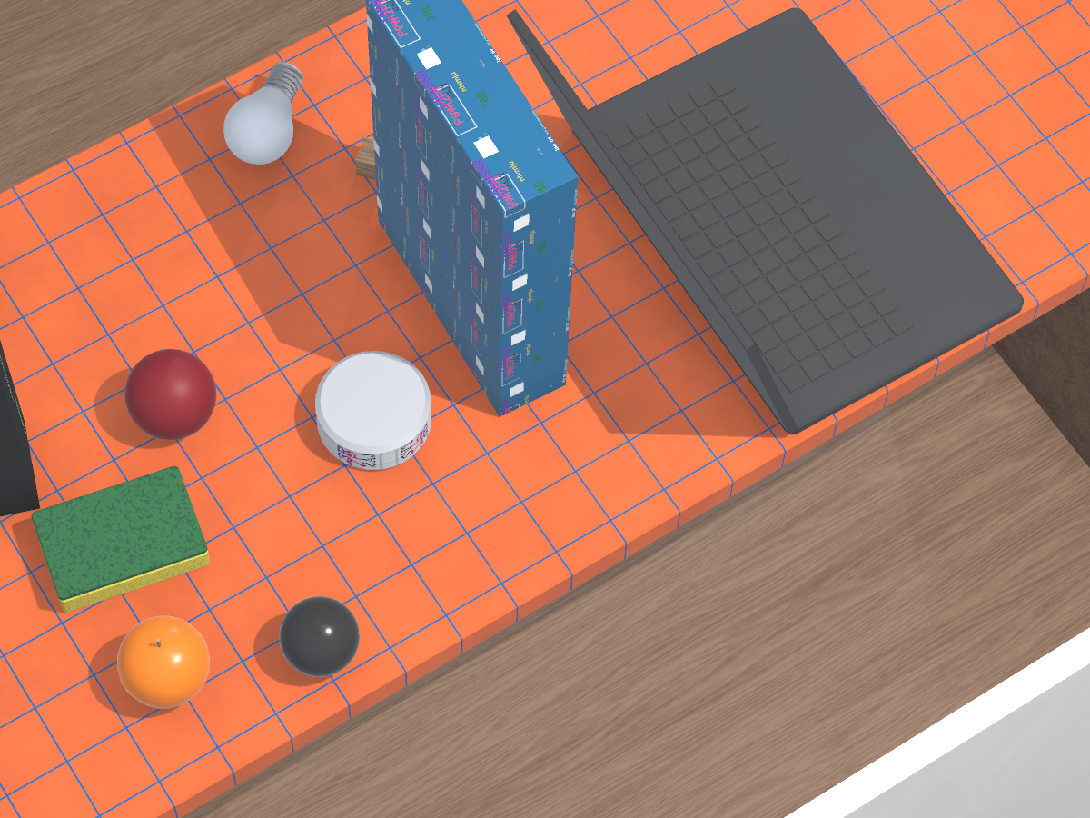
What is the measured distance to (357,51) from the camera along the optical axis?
233.6 centimetres

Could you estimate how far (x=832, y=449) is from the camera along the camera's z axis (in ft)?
9.82

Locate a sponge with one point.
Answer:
(121,538)

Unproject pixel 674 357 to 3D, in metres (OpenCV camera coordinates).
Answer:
(0.097, -0.039, 2.216)

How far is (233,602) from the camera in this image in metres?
2.12

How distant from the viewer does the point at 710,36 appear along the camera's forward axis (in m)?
2.35

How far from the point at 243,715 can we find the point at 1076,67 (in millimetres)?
844

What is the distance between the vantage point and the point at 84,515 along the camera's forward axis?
6.939ft

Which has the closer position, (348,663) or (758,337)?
(348,663)

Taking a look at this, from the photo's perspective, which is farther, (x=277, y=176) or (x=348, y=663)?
(x=277, y=176)

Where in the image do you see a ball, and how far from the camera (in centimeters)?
[319, 636], 204.8 centimeters

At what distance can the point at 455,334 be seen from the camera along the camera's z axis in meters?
2.20

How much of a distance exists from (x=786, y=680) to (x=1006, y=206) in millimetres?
738

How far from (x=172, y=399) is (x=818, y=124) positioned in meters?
0.56

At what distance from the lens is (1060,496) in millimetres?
2973

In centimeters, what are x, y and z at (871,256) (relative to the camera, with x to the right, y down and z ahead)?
(24.9, -11.6, 224.6)

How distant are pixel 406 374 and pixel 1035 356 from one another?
3.292 feet

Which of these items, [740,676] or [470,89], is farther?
[740,676]

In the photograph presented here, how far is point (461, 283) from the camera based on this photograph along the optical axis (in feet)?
6.93
